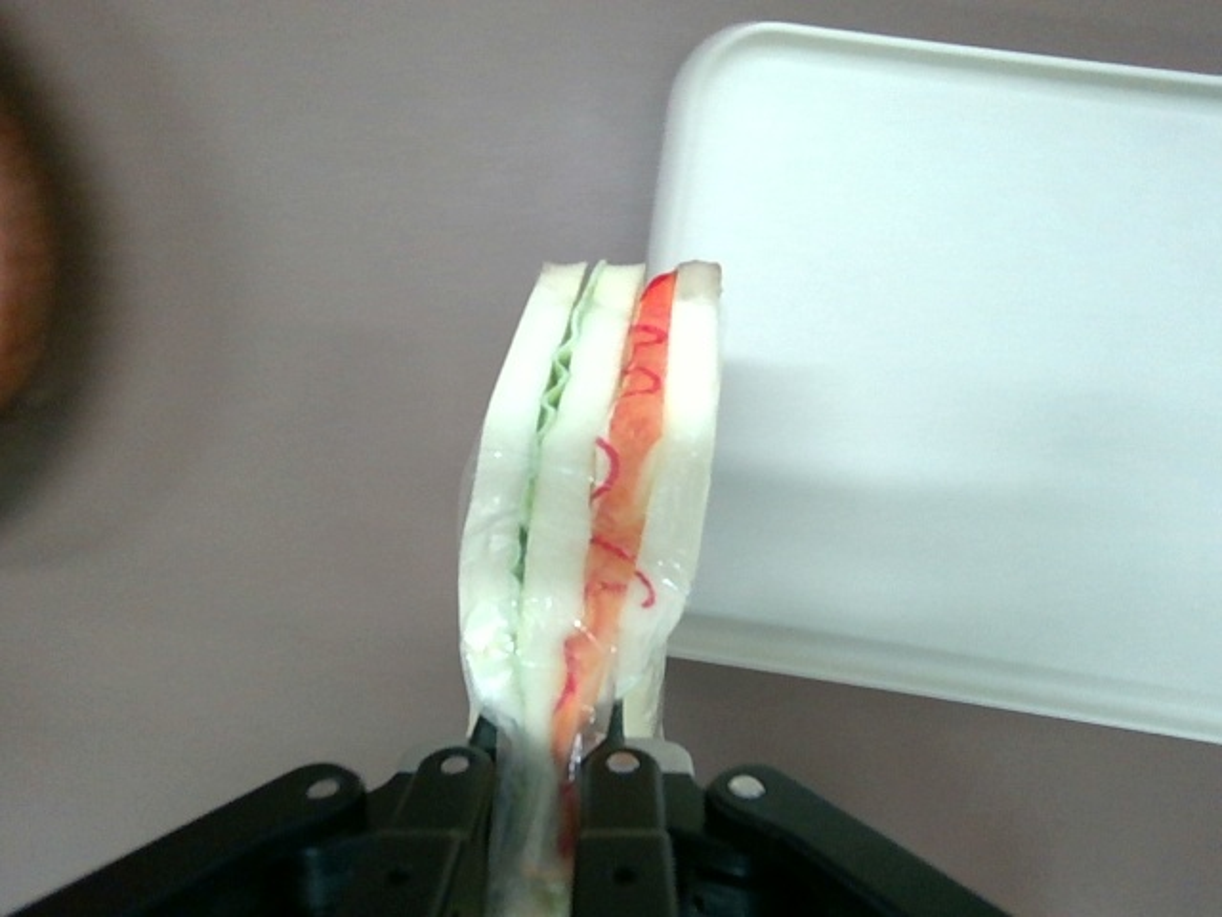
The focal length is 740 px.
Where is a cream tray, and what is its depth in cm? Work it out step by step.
Pixel: (955, 363)
Edge pixels: (934, 44), (934, 696)
Size in pixels = 696 - 44 = 652 px
Real size: about 27.7 cm
Depth = focal length * real size / size in pixels = 740 * 27.7 / 652 = 31.4 cm
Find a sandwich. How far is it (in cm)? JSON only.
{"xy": [592, 516], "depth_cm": 14.0}
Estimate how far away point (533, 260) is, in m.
0.319
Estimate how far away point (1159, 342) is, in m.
0.303
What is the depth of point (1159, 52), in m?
0.285
